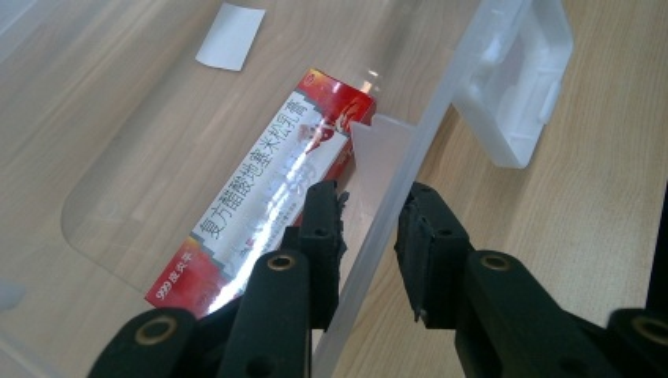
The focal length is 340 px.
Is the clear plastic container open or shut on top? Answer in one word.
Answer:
Open
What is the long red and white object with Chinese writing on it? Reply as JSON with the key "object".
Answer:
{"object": "medicine box"}
What's the spatial distance between the carton at pixel [268, 181] and pixel [665, 183]?
Answer:
8.3 inches
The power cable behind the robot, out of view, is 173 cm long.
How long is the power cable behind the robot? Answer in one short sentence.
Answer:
The power cable is 173 cm long.
For the log: distance between pixel [167, 237] and pixel [55, 200]?
Answer:
3.1 inches
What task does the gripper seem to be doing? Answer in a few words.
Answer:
Gripping a plastic bin's edge
